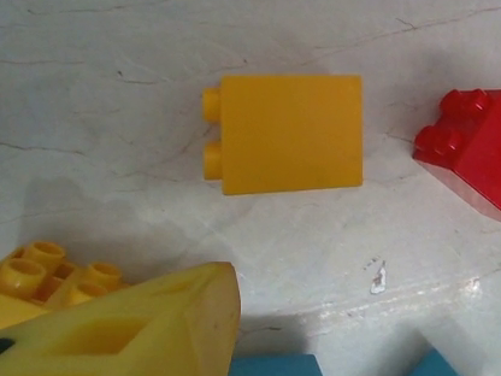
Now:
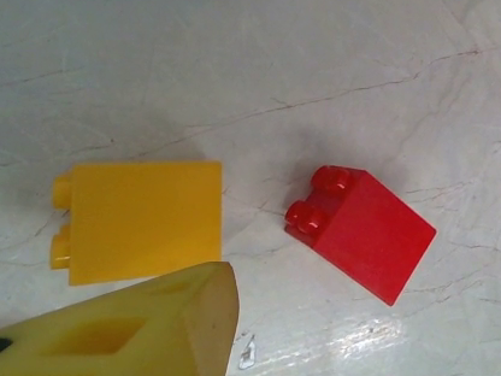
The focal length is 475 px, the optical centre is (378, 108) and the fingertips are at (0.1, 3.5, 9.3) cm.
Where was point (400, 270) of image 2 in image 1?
out of view
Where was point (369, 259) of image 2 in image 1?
out of view
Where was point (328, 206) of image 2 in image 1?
[465, 128]
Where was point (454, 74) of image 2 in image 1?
out of view
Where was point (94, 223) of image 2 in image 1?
[244, 135]
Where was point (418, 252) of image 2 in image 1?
out of view
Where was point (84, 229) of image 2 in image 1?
[234, 142]
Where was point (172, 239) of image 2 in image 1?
[317, 154]
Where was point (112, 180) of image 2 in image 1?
[259, 92]
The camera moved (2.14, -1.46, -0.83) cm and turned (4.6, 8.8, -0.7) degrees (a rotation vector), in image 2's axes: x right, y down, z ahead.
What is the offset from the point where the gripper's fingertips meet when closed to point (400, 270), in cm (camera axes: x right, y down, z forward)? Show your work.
Same point in image 1: out of view, so can't triangulate
Estimated depth ~ 16.7 cm
Right of the camera = (x - centre x) * depth / focal length = (400 - 378) * 16.7 / 475 = 0.8 cm
Down from the camera = (y - centre y) * depth / focal length = (270 - 108) * 16.7 / 475 = 5.7 cm
From the fingertips = (right, down, depth) - fingertips = (0.8, 5.7, 16.7) - (0.1, 3.5, 9.3) = (0.7, 2.2, 7.4) cm
Would the fingertips close on that exact spot? no
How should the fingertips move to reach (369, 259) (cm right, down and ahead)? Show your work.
Same point in image 1: out of view, so can't triangulate
Estimated depth ~ 16.1 cm
Right of the camera = (x - centre x) * depth / focal length = (369 - 378) * 16.1 / 475 = -0.3 cm
Down from the camera = (y - centre y) * depth / focal length = (259 - 108) * 16.1 / 475 = 5.1 cm
From the fingertips = (right, down, depth) - fingertips = (-0.3, 5.1, 16.1) - (0.1, 3.5, 9.3) = (-0.4, 1.6, 6.8) cm
Would the fingertips close on that exact spot? no
